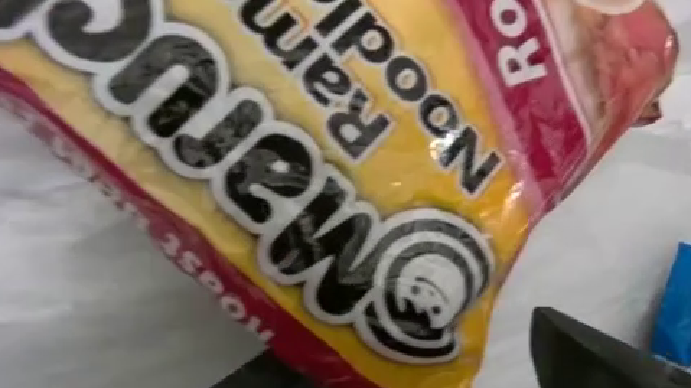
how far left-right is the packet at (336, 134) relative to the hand Close to 17 millimeters to the left.
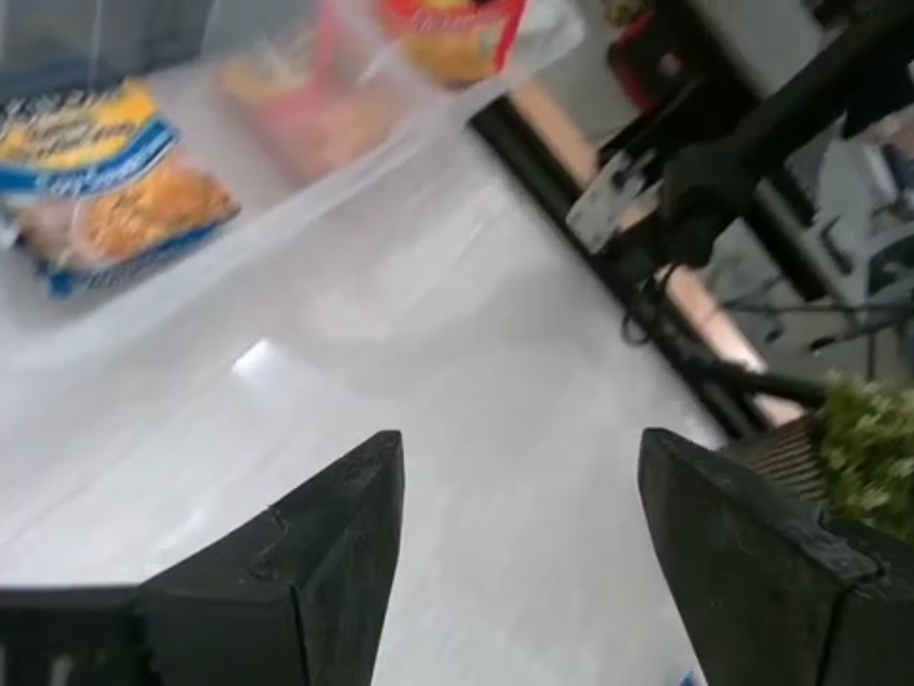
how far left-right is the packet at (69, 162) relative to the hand Close to 220 millimeters to the left.
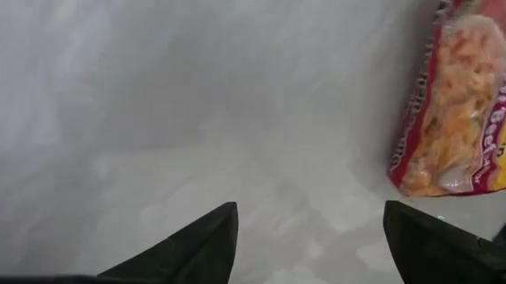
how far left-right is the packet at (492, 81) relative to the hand Close to 93 millimeters to the right.
